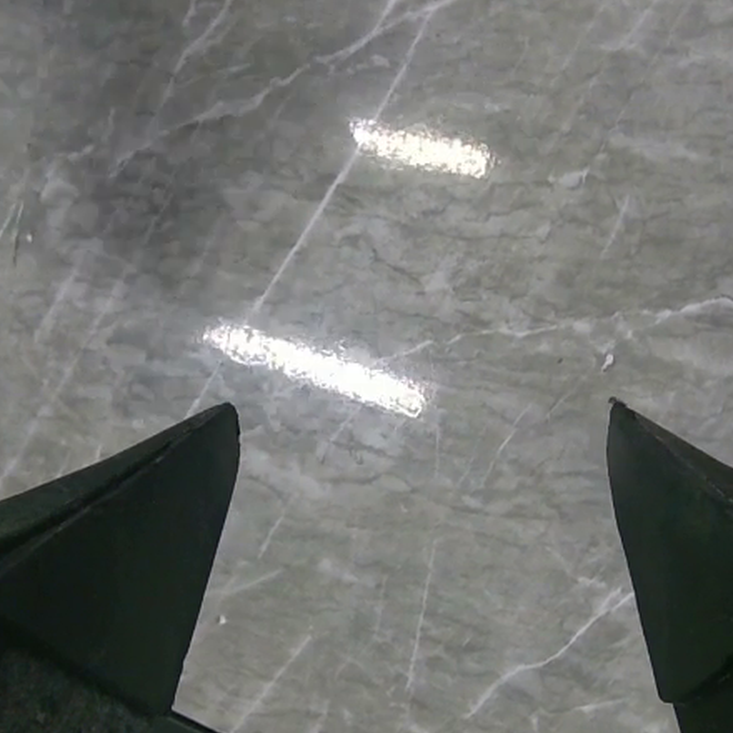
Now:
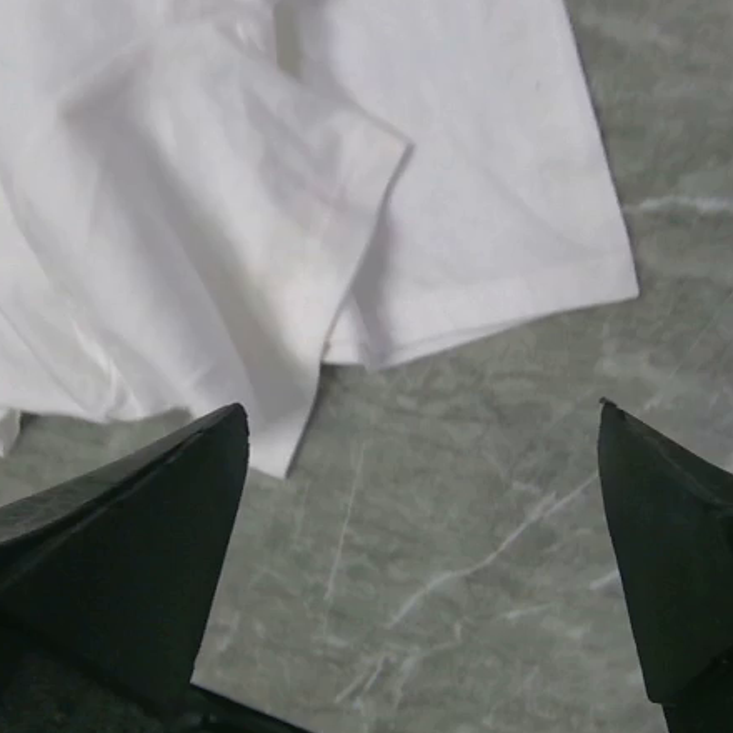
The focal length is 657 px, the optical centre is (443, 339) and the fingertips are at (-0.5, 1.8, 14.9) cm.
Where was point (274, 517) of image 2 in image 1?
[356, 609]
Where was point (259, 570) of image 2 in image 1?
[344, 660]
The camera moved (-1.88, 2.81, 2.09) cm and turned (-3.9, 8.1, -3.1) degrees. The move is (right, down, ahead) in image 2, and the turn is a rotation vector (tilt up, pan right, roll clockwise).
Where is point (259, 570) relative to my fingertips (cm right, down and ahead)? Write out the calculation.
Same point in image 1: (344, 660)
Lens distortion: small
Corrected for the turn = (344, 660) rotated by (3.9, -8.1, 3.1) degrees = (235, 608)
Parallax in y = 608 - 570 = 38 px
Pixels from centre = 608 - 339 = 269 px
Depth = (focal length * move down - pixels from centre * move ahead) / parallax = (657 * 2.81 - 269 * 2.09) / 38 = (1846.17 - 562.21) / 38 = 1283.96 / 38 = 33.8 cm
Right of the camera = (x - centre x) * depth / focal length = (259 - 443) * 33.8 / 657 = -9.5 cm
Down from the camera = (y - centre y) * depth / focal length = (570 - 339) * 33.8 / 657 = 11.9 cm
Offset = (right, down, depth) - fingertips = (-9.5, 11.9, 33.8) - (-0.5, 1.8, 14.9) = (-9.0, 10.1, 18.9) cm
If I closed now, would that point be between the fingertips? no
